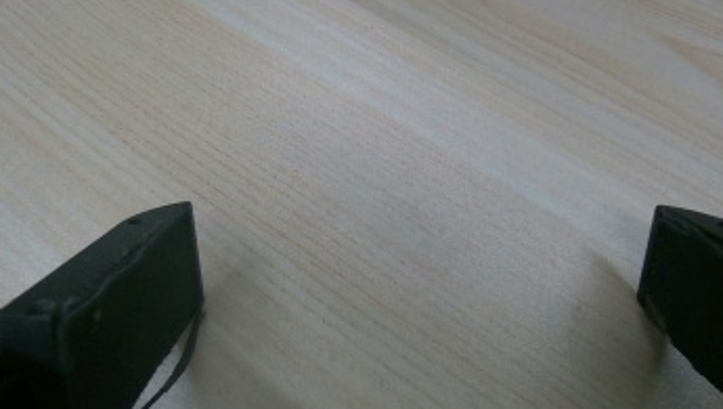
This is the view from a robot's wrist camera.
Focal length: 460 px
depth at the spot at pixel x=717, y=361: 0.068 m
true distance the spot at pixel x=717, y=361 to the spot at pixel x=652, y=3: 0.114 m
the spot at pixel x=527, y=80 depth from viewpoint: 0.123 m
the spot at pixel x=304, y=397 to the spot at pixel x=541, y=305 straight line: 0.053 m
the spot at pixel x=304, y=397 depth from viewpoint: 0.092 m
the spot at pixel x=527, y=80 → the spot at pixel x=227, y=206 length: 0.086 m
the spot at pixel x=227, y=206 depth from viewpoint: 0.110 m
closer: the spot at pixel x=652, y=3 or the spot at pixel x=139, y=179: the spot at pixel x=139, y=179
